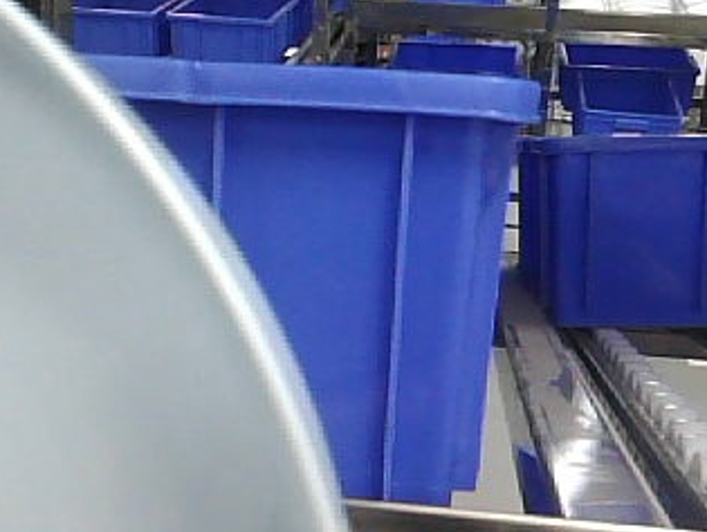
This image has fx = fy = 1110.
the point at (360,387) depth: 409 mm
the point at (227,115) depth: 391 mm
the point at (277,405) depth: 112 mm
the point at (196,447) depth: 128 mm
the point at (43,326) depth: 137 mm
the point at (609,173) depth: 982 mm
